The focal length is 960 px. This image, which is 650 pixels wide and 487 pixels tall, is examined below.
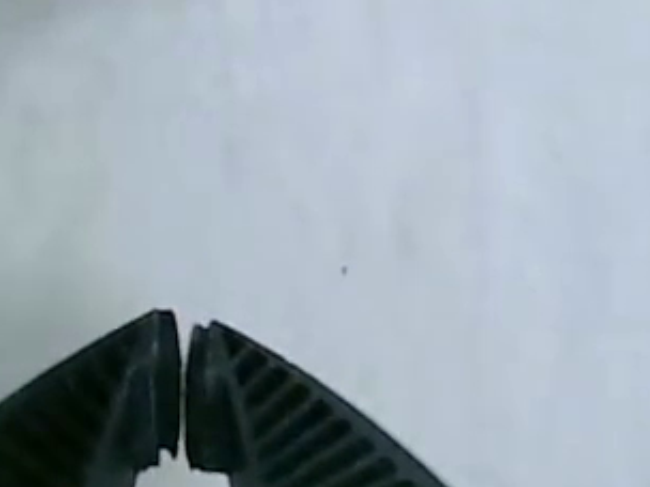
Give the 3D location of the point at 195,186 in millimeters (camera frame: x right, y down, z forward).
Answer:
(-25, -11, 183)

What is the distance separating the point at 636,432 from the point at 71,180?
111 millimetres

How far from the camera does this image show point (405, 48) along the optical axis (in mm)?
196

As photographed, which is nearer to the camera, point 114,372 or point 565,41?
point 114,372

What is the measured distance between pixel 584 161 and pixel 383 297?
4.7 centimetres

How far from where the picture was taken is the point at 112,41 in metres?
0.194

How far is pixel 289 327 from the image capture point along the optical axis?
0.568ft

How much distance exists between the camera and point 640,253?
180mm

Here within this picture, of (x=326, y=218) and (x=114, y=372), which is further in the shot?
(x=326, y=218)

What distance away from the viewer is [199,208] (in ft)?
0.594

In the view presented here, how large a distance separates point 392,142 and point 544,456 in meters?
0.064

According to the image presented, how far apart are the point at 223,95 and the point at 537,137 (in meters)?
0.062

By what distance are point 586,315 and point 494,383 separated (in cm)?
2.1

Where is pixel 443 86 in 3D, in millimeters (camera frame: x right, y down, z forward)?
(23, -31, 193)

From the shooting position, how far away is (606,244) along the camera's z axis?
18.1cm

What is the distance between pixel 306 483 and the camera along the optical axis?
0.337ft

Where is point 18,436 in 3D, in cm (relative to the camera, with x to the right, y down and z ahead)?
(-3.4, 2.1, 10.4)

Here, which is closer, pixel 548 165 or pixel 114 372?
pixel 114 372

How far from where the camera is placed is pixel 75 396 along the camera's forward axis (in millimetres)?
113

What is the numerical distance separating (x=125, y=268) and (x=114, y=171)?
0.066 feet

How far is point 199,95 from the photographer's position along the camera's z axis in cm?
19.0
